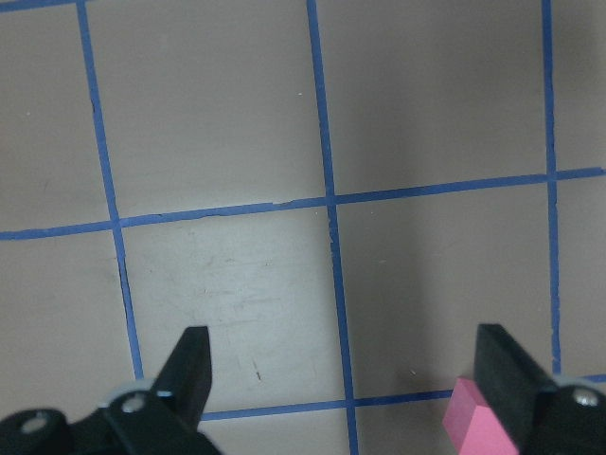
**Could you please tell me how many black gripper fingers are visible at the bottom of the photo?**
There are two black gripper fingers visible.

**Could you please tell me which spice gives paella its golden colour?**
Saffron

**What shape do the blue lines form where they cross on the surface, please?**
A grid of rectangles

**The pink cube at (483, 431): more than 30 centimeters from the lens or not? Yes or no?**
Yes.

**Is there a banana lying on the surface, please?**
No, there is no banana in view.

